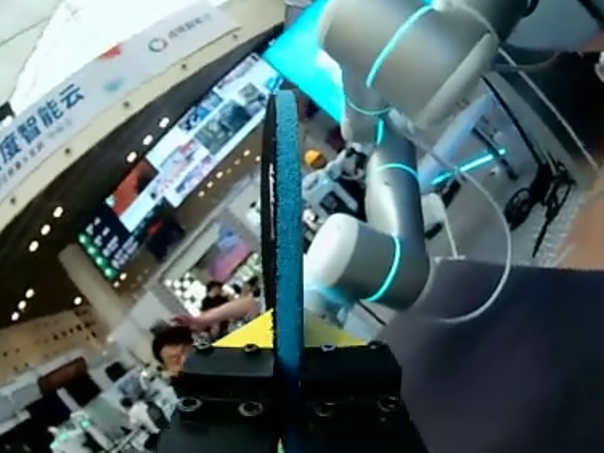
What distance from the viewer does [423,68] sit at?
0.29m

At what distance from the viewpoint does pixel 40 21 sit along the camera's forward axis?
4259 mm

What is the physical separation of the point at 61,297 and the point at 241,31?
806.6 cm

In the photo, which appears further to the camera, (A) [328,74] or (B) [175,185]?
(B) [175,185]

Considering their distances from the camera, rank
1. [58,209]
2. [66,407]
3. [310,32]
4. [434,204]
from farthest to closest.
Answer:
1. [58,209]
2. [66,407]
3. [434,204]
4. [310,32]

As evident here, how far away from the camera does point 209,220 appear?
7793mm

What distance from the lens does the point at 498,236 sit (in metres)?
2.25

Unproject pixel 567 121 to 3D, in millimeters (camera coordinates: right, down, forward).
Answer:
(1480, -516, 1387)

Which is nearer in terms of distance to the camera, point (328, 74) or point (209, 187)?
point (328, 74)

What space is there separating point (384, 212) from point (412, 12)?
0.30 m

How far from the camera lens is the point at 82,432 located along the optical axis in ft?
13.05

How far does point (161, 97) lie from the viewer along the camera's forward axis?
6421 mm

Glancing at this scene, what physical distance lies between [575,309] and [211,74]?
310.61 inches

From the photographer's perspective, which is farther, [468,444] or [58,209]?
[58,209]

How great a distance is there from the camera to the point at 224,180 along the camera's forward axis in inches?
307.02

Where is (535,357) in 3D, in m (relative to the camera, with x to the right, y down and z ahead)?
(0.356, 0.216, 0.407)

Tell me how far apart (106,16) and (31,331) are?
7558mm

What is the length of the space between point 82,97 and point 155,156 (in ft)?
7.51

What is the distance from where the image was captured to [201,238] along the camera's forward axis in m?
7.75

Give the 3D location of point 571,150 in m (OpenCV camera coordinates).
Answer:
(1.554, -0.372, 1.468)

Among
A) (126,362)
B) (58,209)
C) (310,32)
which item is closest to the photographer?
(310,32)

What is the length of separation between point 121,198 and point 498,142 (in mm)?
7833

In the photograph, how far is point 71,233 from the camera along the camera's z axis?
7320mm
